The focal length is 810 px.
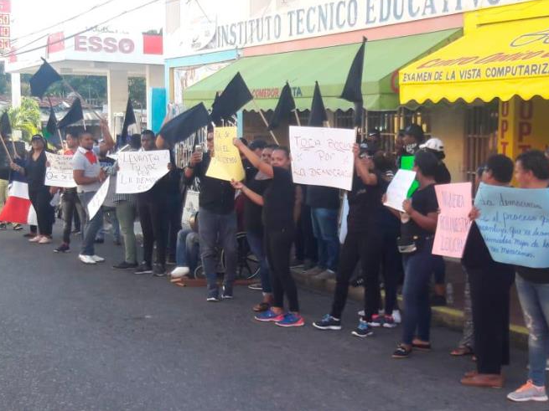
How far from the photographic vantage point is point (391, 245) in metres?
7.38

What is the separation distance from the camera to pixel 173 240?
37.0 feet

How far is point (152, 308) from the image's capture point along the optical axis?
856 centimetres

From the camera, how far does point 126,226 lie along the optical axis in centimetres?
1091

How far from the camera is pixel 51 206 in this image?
535 inches

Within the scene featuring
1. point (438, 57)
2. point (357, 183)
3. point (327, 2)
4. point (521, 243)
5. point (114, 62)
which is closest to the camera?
point (521, 243)

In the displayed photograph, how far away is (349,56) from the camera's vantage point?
11825 millimetres

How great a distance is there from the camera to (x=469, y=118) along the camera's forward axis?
10.9m

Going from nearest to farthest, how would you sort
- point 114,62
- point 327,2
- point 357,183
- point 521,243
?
point 521,243, point 357,183, point 327,2, point 114,62

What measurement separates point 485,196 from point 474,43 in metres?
4.20

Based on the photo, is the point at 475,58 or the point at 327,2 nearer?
the point at 475,58

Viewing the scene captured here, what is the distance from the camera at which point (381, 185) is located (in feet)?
23.6

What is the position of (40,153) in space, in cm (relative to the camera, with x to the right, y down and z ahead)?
(-377, -84, 1325)

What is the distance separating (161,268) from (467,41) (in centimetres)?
472

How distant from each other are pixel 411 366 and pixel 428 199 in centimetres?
133

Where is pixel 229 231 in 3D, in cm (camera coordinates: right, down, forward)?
(-49, 28, 886)

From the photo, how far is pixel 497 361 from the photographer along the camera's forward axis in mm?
5848

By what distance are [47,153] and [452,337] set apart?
776cm

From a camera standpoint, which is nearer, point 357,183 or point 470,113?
point 357,183

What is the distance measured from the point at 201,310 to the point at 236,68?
24.8 feet

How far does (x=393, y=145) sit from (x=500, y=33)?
3274mm

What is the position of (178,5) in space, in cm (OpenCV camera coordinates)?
(-221, -459, 1869)

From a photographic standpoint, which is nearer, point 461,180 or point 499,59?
point 499,59
